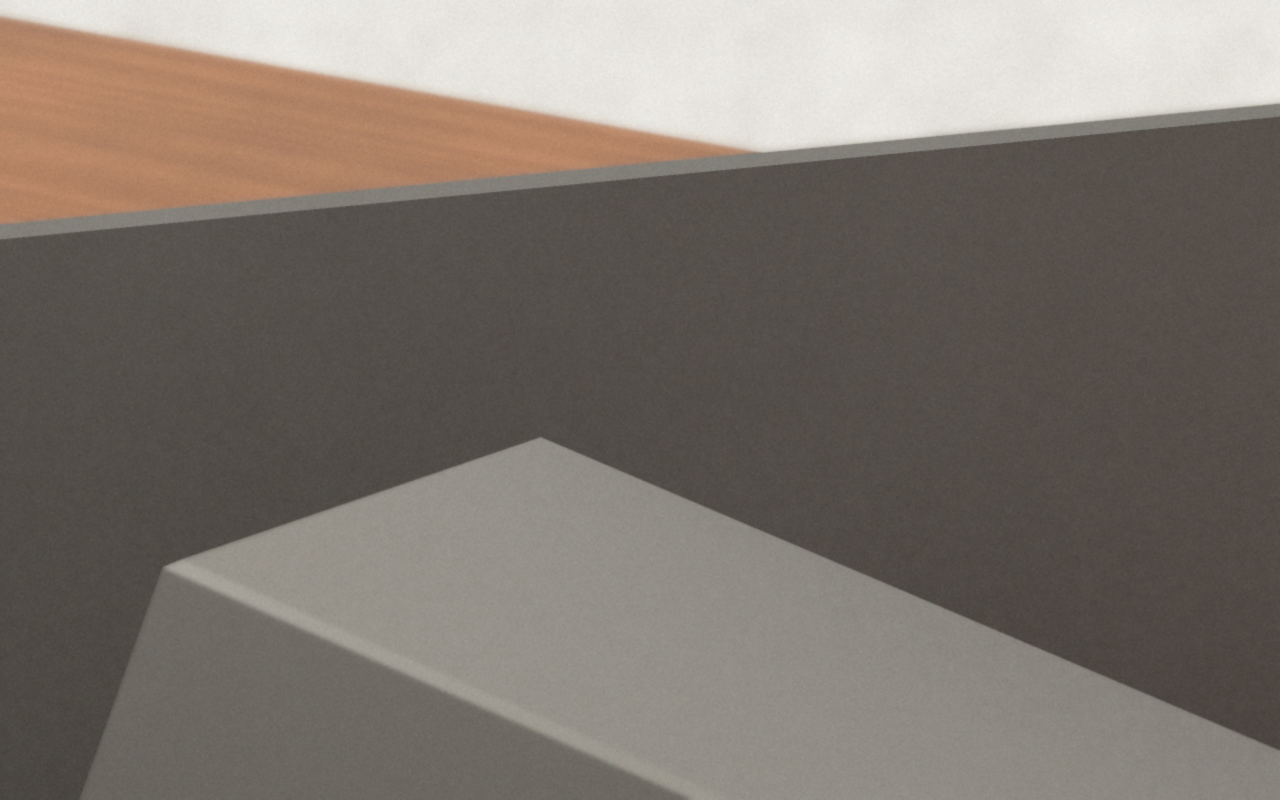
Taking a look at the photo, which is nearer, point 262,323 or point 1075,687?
point 1075,687

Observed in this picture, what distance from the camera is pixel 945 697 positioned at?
1.279 feet

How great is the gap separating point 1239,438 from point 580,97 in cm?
236.4

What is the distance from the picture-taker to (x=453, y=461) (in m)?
0.493

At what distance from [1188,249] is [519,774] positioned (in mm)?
186

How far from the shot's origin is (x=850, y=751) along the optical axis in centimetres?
36.3

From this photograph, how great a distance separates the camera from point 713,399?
19.69 inches

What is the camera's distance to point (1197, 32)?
2.834 metres

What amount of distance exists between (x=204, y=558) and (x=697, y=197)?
0.493 ft

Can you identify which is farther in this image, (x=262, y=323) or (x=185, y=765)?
(x=262, y=323)

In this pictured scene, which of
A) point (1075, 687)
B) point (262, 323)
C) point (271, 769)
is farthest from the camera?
point (262, 323)

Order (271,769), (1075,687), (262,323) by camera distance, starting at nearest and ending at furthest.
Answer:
1. (271,769)
2. (1075,687)
3. (262,323)

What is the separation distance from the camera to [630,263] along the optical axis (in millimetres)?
493

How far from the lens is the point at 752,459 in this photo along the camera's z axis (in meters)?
0.504

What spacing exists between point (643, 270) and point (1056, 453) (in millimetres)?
49

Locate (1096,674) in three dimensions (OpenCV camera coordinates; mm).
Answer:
(36, 22, 417)

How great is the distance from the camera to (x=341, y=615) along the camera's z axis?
0.349 meters

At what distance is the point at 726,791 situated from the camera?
0.341 metres

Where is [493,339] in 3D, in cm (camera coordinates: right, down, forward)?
(-1.4, -0.6, 49.1)

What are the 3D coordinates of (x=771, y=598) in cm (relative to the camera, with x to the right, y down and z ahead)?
(1.0, 1.5, 40.1)

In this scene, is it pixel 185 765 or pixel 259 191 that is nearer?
pixel 185 765
